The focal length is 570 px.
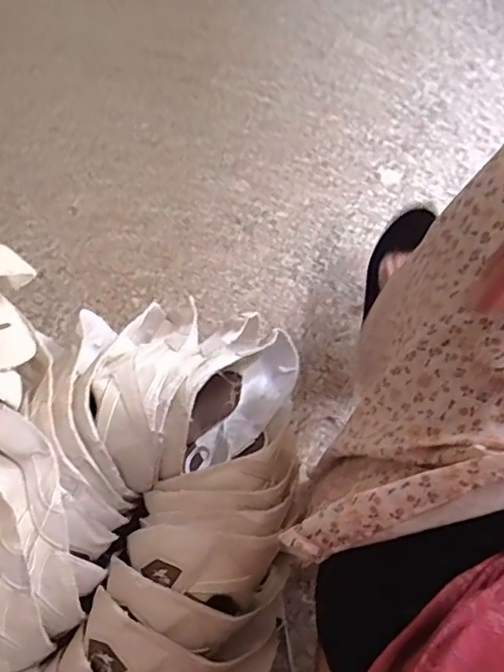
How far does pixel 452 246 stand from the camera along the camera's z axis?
45.1 cm

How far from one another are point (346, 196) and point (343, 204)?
0.057 ft

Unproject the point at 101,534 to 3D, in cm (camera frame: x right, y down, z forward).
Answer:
(-14.4, 19.5, 50.8)

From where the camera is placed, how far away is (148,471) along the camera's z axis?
0.536 meters

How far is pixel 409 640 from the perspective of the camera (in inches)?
12.74

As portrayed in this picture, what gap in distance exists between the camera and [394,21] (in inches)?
50.36

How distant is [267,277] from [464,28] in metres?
0.691

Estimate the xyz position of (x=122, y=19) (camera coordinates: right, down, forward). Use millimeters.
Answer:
(-249, -556, 1239)

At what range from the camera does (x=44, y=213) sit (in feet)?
3.336

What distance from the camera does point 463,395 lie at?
15.05 inches

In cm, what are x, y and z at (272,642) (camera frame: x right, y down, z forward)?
(2.1, 31.4, 51.8)

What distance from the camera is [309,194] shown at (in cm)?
106.2

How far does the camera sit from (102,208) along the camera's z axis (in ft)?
3.379

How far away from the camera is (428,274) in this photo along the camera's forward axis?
1.509ft

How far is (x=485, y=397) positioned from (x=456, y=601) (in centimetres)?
13.2

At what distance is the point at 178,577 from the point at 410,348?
0.277 meters

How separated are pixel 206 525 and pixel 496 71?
3.580 ft
